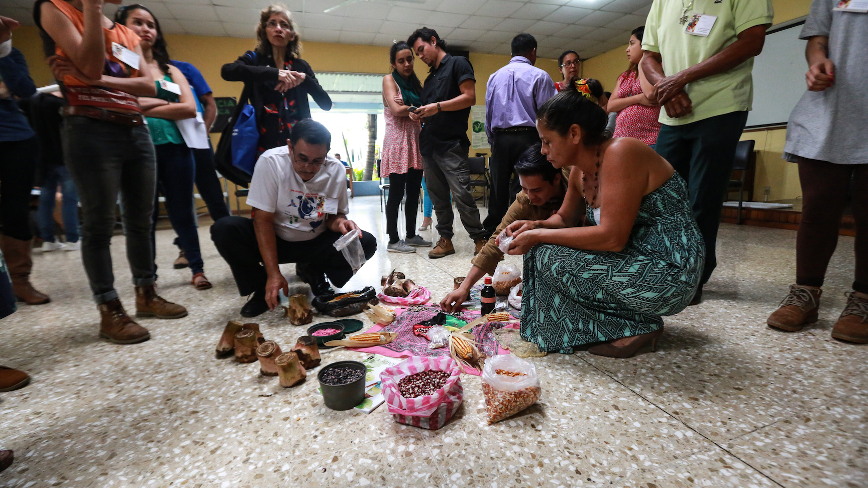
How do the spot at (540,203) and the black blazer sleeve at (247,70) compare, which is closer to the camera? spot at (540,203)
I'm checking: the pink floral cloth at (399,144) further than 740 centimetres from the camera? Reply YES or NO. NO
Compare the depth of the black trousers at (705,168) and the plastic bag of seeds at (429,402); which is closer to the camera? plastic bag of seeds
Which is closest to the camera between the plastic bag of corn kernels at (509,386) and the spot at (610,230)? plastic bag of corn kernels at (509,386)
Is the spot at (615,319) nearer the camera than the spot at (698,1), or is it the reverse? spot at (615,319)
